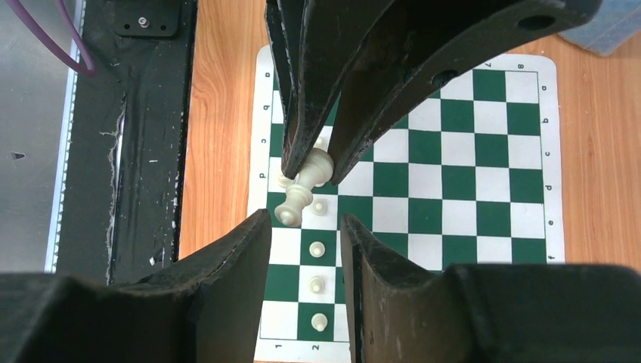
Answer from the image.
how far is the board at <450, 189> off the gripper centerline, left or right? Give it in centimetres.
Just about 14.8cm to the right.
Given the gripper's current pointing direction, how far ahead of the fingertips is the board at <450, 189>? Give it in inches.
Something like 5.2in.
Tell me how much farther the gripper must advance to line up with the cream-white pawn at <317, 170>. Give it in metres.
Approx. 0.018m.
